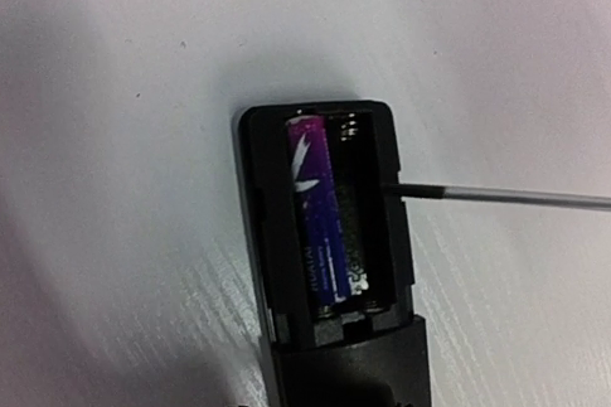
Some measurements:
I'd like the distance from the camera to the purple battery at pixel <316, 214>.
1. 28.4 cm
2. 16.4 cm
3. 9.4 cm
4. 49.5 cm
3
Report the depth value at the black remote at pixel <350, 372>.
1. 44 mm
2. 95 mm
2
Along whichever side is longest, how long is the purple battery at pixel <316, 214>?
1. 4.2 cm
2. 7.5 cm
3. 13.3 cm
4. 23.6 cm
1
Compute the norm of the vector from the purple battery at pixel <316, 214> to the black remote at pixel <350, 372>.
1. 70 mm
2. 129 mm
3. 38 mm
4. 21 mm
3
